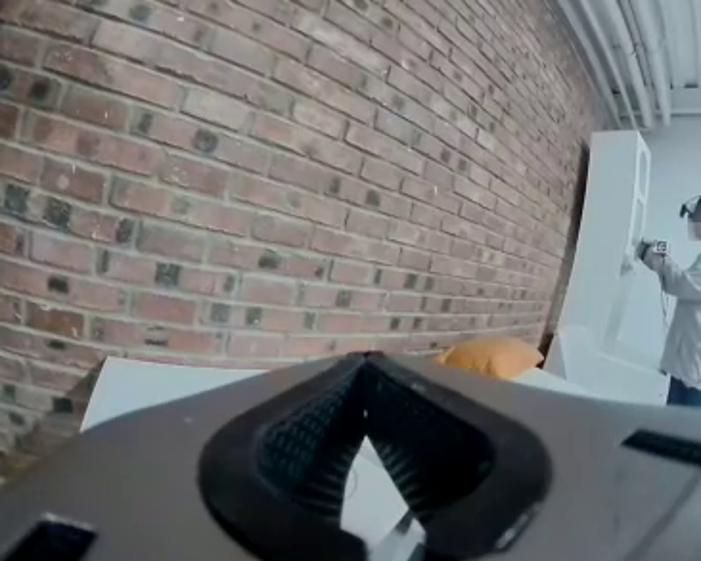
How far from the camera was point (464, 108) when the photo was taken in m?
0.69

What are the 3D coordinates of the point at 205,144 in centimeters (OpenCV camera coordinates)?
(-24.5, -21.7, 41.7)

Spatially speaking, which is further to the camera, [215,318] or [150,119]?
[215,318]

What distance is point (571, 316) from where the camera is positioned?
1.29 m

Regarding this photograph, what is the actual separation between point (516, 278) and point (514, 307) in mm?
131

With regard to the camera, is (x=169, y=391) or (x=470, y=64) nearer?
(x=169, y=391)

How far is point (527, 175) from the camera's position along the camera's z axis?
96.0cm

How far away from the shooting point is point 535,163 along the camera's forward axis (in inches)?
38.58

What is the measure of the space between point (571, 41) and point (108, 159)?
2.10 metres

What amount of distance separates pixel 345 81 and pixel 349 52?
2.68 inches

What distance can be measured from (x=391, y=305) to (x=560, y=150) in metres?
1.16

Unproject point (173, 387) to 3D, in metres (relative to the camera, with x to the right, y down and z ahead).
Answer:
(-0.292, 0.190, 0.448)

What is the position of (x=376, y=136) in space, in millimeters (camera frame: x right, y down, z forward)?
(57, -312, 577)

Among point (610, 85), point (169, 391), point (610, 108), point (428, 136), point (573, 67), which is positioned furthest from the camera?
point (610, 108)

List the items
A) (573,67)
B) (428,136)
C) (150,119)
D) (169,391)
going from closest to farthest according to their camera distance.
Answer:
(150,119) → (169,391) → (428,136) → (573,67)

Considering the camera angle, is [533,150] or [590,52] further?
[590,52]

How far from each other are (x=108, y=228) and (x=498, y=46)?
1.19 meters

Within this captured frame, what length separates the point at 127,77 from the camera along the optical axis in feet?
1.03

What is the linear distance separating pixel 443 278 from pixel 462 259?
0.10m

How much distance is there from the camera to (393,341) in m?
0.79

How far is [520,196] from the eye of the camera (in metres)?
0.96

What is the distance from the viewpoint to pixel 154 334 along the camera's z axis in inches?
18.54

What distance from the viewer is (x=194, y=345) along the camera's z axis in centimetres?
51.5
